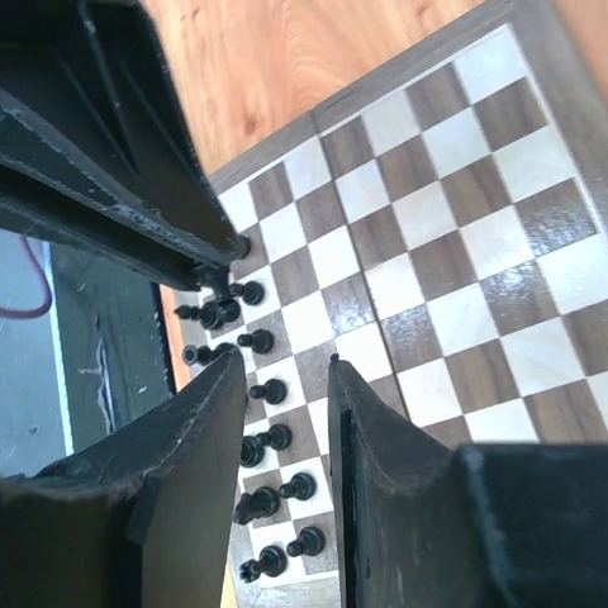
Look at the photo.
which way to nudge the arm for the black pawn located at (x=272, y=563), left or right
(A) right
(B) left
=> B
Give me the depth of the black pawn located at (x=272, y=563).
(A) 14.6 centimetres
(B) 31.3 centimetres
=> B
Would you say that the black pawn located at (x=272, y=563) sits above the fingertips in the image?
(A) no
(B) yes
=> A
